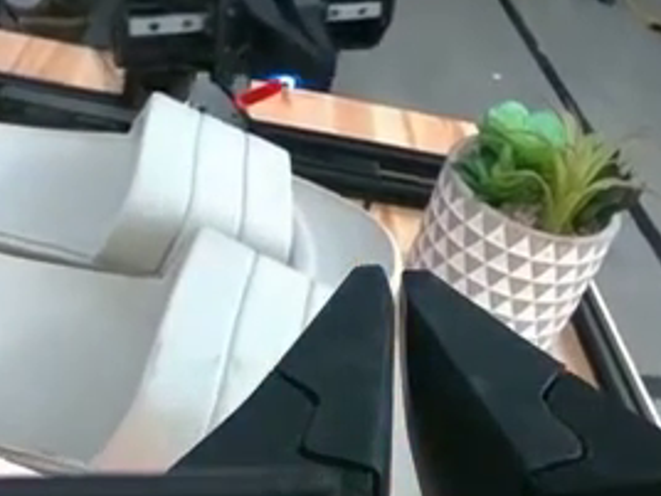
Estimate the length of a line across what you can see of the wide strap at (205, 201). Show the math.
Actual size ≈ 7.0 cm
Endpoints: (131, 181), (292, 225)
Size in the image = √((292 − 131)² + (225 − 181)²) = 167 px
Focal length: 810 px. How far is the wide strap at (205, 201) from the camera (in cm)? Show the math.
Distance from the camera = focal length × actual size / size in the image = 810 × 7.0 / 167 = 34.0 cm
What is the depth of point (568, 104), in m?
3.22
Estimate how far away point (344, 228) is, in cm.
37.5
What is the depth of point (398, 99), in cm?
286.4
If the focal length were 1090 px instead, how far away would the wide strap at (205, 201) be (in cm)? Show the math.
Distance from the camera = focal length × actual size / size in the image = 1090 × 7.0 / 167 = 45.7 cm
